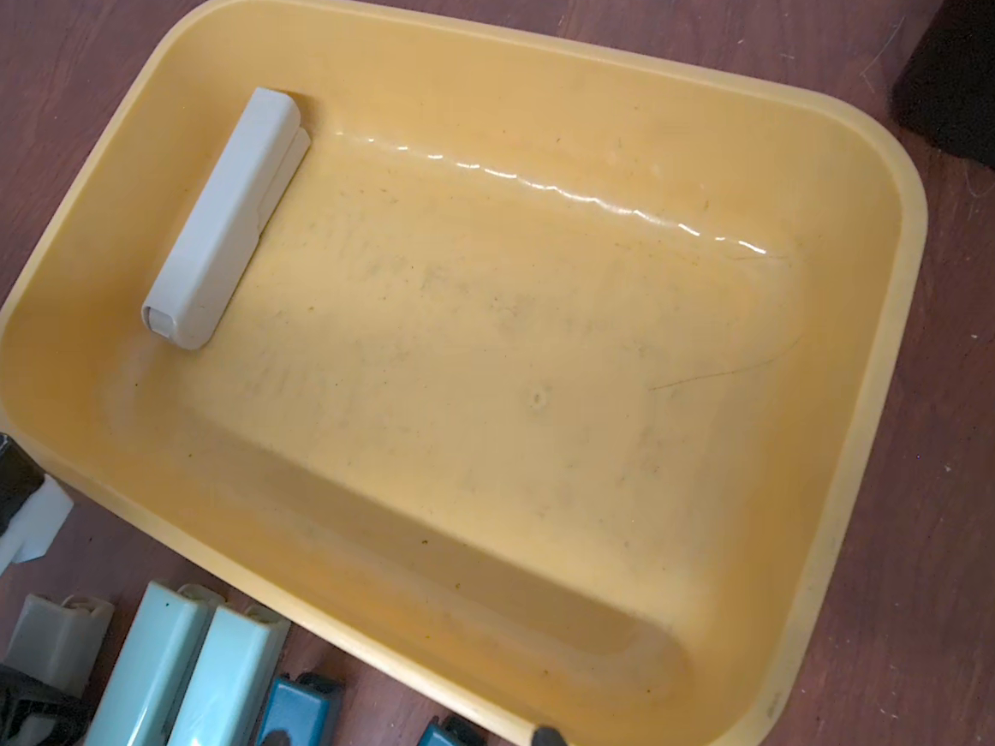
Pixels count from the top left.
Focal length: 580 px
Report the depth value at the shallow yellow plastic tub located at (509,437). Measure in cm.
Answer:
27.8
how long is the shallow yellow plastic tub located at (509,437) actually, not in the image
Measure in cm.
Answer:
35.6
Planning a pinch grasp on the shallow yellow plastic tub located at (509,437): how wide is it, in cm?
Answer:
25.2
